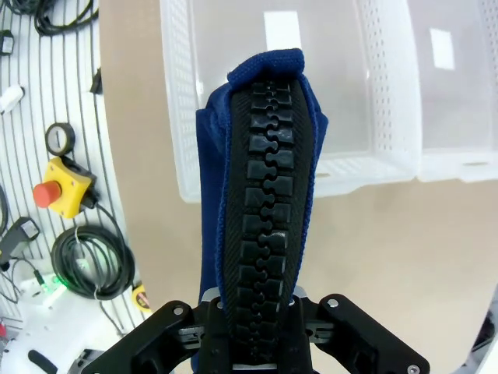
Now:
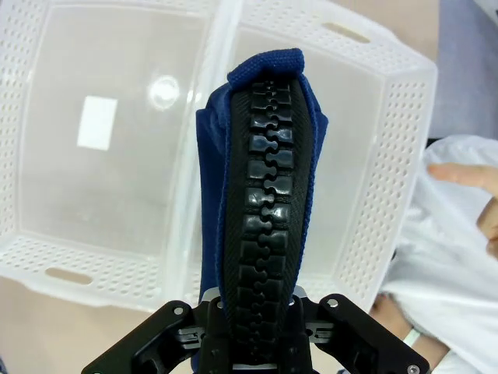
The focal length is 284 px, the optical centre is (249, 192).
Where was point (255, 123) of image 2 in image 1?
moved
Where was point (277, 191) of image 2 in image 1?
moved
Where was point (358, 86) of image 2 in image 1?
out of view
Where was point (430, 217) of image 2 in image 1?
out of view
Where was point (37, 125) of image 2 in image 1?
[213, 46]
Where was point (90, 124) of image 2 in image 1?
[276, 34]
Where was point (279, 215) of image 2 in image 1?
moved
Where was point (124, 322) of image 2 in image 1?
[334, 241]
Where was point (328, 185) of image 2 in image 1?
[471, 66]
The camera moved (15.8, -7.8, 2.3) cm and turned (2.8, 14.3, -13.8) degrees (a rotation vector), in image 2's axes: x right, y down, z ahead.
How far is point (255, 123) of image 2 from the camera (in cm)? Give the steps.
In image 1: it moved, so can't triangulate
Depth by eye: about 7.5 cm
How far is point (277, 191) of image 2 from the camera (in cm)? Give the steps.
In image 1: it moved, so can't triangulate
Depth by eye: about 7.5 cm
